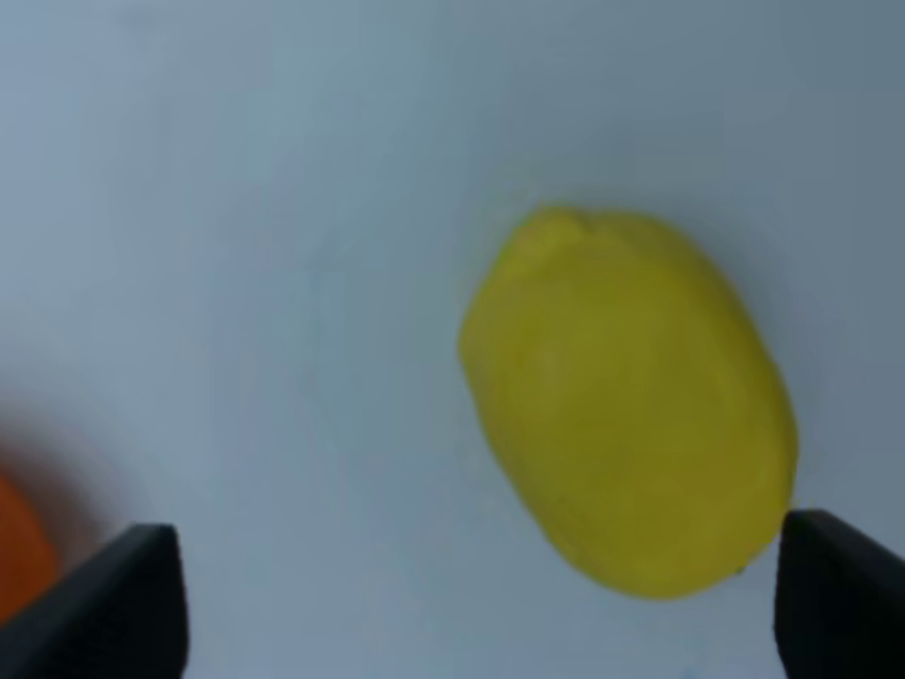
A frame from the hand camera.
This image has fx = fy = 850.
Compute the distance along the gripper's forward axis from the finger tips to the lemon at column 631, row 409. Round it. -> about 4 centimeters
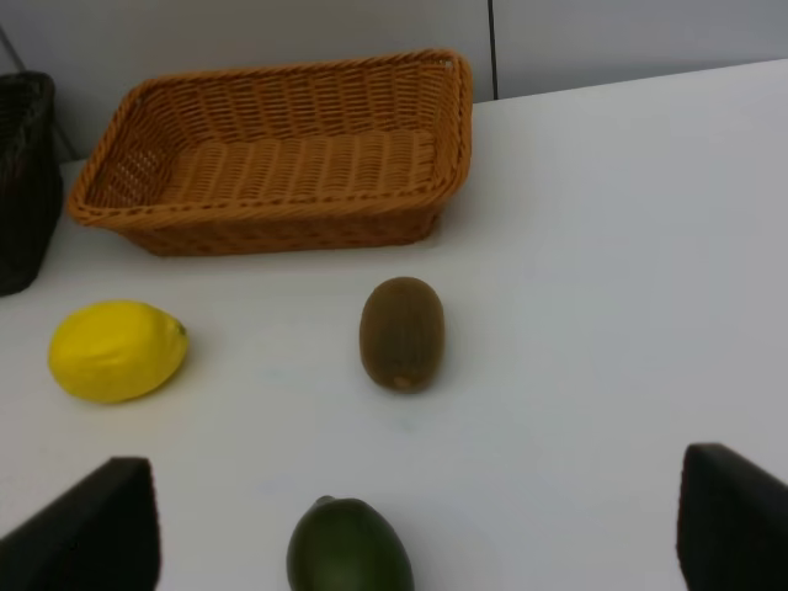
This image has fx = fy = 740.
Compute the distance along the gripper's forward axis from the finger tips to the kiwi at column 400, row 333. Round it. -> about 30 centimeters
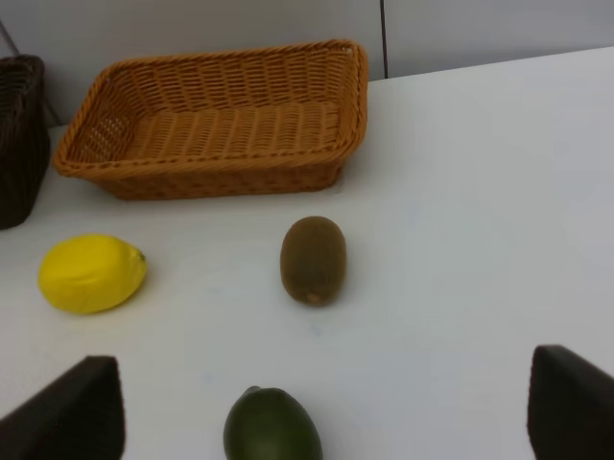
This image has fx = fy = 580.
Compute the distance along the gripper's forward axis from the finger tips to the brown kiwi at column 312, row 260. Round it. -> about 30 centimeters
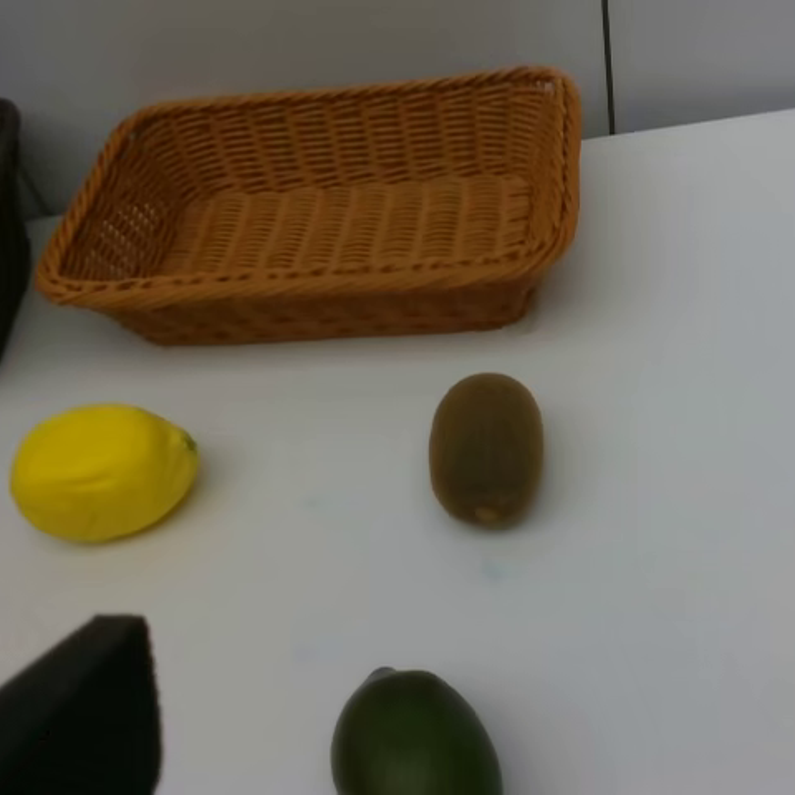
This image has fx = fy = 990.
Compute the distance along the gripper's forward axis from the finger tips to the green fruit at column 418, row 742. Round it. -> about 17 centimeters
